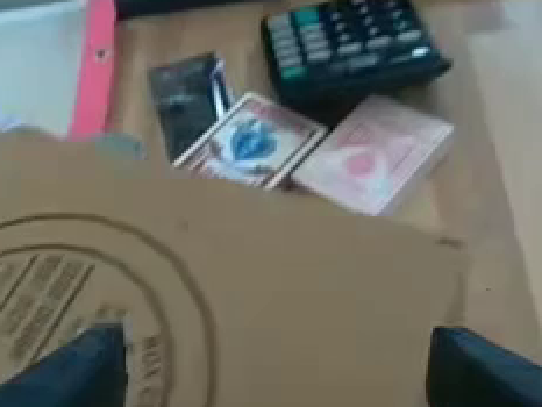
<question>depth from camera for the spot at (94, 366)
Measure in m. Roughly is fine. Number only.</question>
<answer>0.09</answer>
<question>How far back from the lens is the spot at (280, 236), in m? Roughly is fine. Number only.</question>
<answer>0.15</answer>
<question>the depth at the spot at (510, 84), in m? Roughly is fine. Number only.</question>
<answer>0.55</answer>
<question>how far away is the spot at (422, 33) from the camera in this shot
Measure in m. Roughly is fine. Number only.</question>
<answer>0.55</answer>
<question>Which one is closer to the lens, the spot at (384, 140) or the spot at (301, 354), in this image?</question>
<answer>spot at (301, 354)</answer>
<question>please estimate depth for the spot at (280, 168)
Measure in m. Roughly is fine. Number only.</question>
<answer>0.50</answer>
